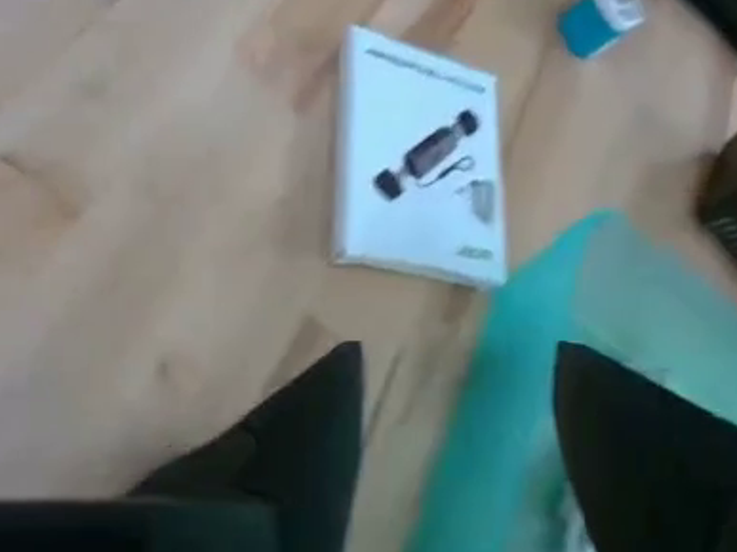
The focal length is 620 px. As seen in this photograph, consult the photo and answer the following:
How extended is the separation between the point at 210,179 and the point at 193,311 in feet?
0.18

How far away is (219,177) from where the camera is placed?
0.846 ft

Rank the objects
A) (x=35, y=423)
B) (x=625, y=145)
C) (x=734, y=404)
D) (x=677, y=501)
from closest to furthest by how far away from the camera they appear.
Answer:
(x=677, y=501)
(x=35, y=423)
(x=734, y=404)
(x=625, y=145)

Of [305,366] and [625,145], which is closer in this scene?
[305,366]

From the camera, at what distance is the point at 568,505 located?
0.938 feet

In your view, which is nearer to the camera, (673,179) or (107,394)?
(107,394)

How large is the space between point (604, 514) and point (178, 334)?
0.594ft

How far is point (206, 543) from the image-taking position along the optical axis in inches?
1.80

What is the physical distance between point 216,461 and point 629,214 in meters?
0.36

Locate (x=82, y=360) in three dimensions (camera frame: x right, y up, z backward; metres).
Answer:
(-0.095, -0.028, -0.215)

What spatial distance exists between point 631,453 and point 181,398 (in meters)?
0.18

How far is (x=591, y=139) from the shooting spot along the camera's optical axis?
376 mm

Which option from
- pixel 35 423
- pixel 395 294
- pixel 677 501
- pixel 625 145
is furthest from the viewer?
pixel 625 145

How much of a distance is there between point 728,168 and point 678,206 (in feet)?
0.16

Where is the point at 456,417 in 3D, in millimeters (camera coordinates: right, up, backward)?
(39, -62, -273)

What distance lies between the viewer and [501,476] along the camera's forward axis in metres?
0.22

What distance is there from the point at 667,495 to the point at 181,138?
0.23 metres

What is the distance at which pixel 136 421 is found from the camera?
0.713 feet

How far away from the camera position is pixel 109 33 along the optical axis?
25.4 cm

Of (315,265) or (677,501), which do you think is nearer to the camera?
(677,501)

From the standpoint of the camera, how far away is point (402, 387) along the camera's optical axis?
0.27m

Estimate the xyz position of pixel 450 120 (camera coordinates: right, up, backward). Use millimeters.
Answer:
(41, 76, -304)

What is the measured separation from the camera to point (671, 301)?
0.30 meters
